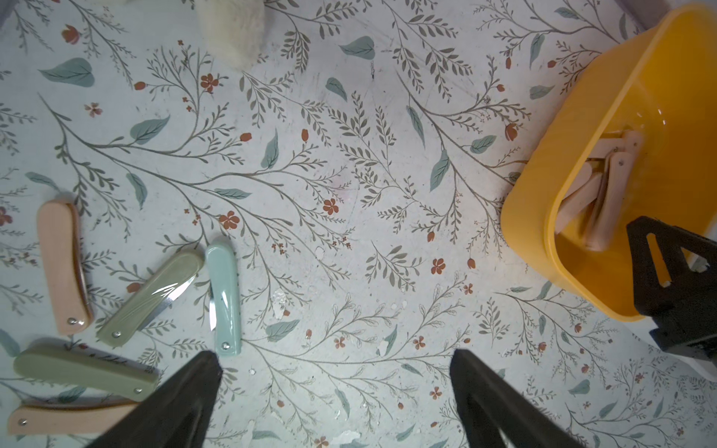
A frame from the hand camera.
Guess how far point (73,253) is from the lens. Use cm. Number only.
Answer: 19.8
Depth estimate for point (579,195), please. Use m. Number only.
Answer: 0.260
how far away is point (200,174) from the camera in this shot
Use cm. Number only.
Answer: 21.3
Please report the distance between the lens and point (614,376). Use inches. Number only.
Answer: 12.1
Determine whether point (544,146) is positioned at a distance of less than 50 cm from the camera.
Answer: yes
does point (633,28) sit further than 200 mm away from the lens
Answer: yes
